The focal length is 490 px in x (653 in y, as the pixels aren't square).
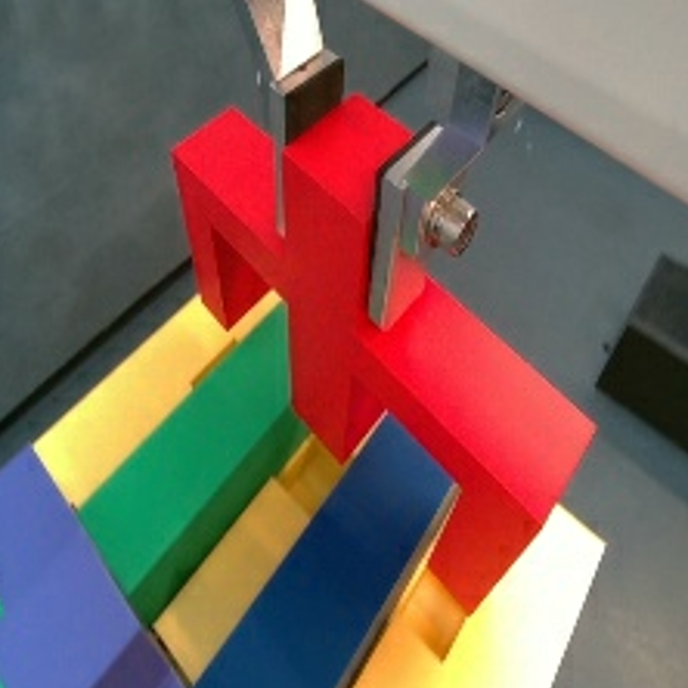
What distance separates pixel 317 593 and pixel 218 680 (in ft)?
0.13

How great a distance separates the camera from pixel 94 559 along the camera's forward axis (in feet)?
0.43

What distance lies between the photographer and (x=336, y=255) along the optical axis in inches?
5.23

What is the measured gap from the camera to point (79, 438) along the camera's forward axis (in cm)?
23.4

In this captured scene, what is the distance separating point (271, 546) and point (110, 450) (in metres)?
0.09

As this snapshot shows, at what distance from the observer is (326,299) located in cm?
14.6

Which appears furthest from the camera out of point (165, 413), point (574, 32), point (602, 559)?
point (602, 559)

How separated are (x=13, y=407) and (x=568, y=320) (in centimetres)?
38.3

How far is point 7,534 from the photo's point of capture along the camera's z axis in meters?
0.17

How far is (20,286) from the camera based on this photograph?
29.8cm

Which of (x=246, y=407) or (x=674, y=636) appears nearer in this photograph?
(x=246, y=407)

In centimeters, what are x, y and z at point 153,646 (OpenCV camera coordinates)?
(-5.4, 6.4, 13.3)

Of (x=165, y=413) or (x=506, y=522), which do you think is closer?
(x=506, y=522)

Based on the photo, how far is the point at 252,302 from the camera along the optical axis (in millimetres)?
229

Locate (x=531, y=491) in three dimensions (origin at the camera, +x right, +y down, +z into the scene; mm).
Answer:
(47, 28, 125)

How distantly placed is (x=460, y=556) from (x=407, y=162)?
0.10 meters

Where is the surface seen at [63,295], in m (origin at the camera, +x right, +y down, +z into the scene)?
(-0.188, -0.024, 0.313)

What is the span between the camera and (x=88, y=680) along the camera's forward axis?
116mm

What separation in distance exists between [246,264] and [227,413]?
0.05 m

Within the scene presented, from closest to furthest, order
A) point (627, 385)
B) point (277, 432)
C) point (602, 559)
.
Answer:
1. point (277, 432)
2. point (602, 559)
3. point (627, 385)

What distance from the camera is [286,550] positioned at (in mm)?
212

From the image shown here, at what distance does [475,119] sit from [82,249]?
302mm
